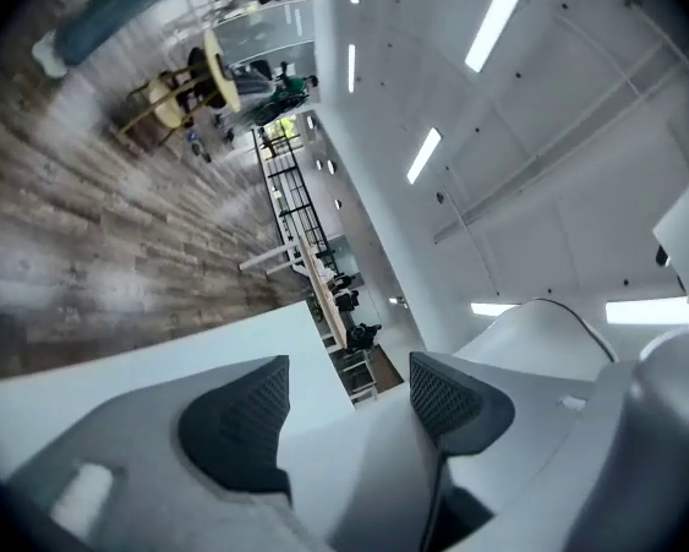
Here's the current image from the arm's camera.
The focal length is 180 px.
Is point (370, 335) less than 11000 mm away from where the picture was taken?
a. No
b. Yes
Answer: b. Yes
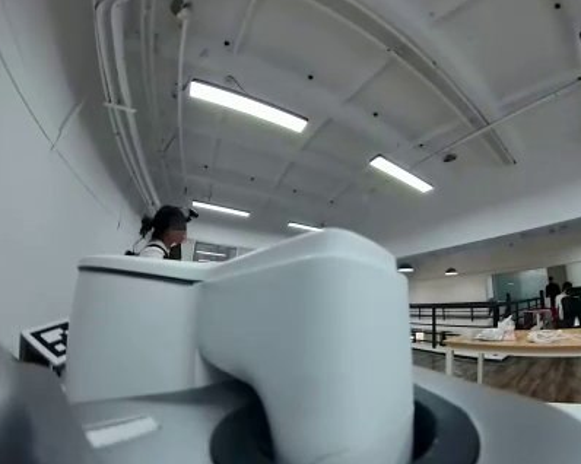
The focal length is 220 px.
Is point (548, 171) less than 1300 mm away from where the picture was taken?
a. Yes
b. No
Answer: b. No
